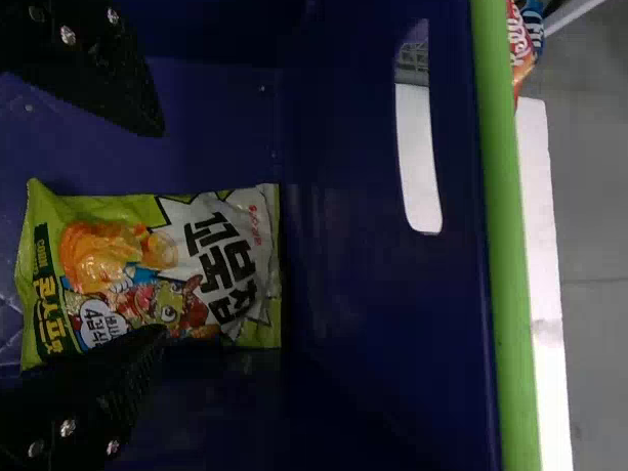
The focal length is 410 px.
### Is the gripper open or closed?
The gripper is open.

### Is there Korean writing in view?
Yes, there is.

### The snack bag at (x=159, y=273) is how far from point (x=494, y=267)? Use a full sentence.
Going straight from point (x=494, y=267) to the snack bag at (x=159, y=273) covers 29.7 centimetres.

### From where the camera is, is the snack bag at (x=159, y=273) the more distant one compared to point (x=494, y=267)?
yes

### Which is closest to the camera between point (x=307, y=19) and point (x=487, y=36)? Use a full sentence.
Depth-wise, of point (x=307, y=19) and point (x=487, y=36), the nearer is point (x=487, y=36).

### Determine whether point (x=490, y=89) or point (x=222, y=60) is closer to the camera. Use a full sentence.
Depth-wise, of point (x=490, y=89) and point (x=222, y=60), the nearer is point (x=490, y=89).

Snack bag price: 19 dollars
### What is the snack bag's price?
19 dollars

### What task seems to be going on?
The gripper seems to be picking up or placing a snack bag in a blue bin.

